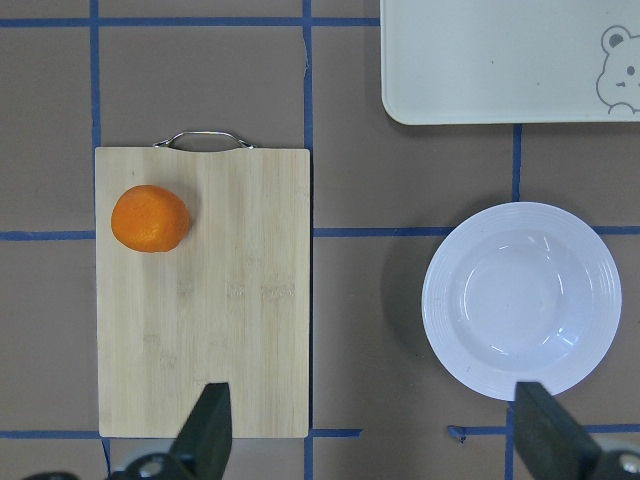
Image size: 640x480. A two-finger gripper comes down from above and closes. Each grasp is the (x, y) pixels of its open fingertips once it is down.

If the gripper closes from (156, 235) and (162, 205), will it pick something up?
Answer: No

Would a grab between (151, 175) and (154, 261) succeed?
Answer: Yes

